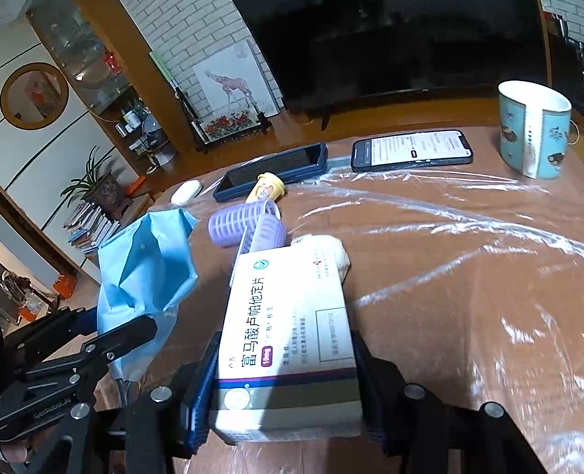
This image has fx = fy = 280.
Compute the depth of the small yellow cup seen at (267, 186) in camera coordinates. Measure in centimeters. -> 32.1 cm
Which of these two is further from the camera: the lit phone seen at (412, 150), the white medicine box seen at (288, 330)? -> the lit phone
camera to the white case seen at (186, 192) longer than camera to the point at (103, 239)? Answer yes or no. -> no
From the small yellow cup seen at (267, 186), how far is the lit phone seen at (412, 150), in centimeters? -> 17.3 cm
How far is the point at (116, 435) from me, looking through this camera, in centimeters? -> 5.5 cm
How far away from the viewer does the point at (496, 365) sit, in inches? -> 5.1 in
